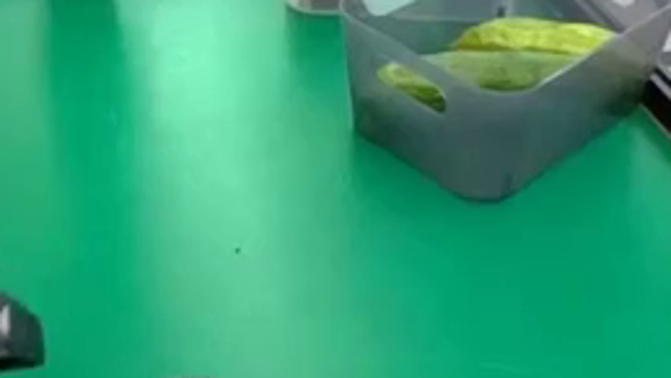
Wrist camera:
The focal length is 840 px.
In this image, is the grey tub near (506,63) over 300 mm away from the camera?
yes

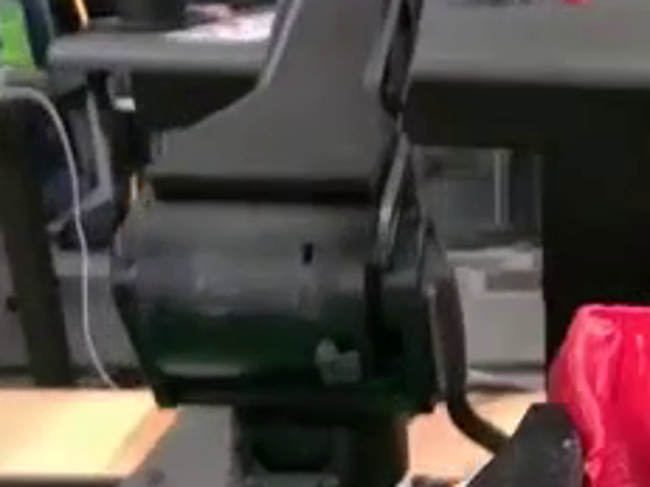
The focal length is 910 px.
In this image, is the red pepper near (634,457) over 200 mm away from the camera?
no

